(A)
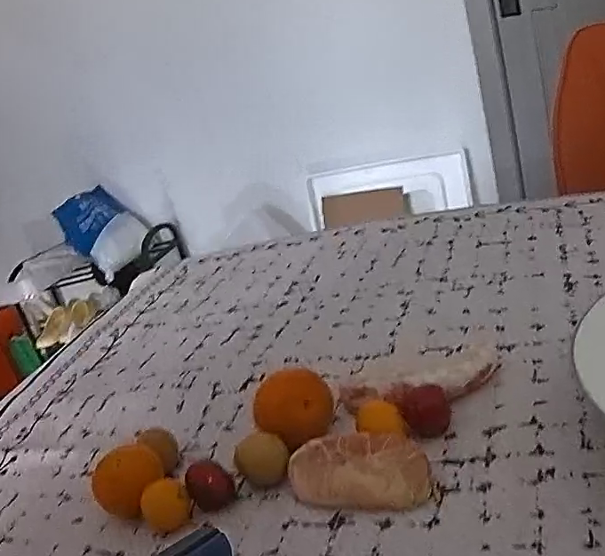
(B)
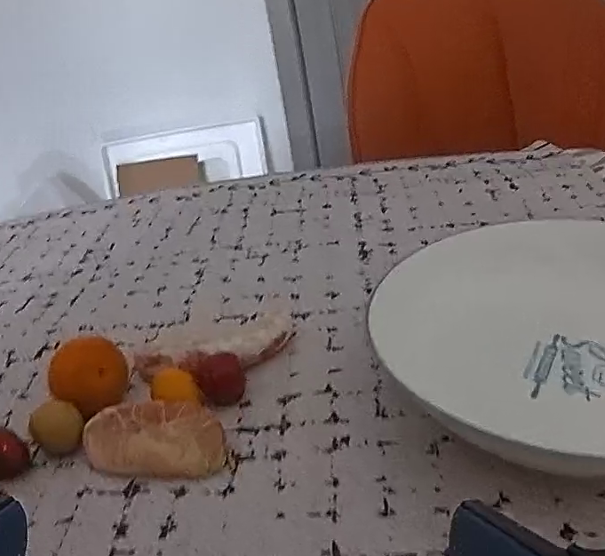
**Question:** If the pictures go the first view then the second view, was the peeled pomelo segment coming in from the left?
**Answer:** No.

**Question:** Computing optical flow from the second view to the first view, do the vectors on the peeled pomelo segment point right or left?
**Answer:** Right.

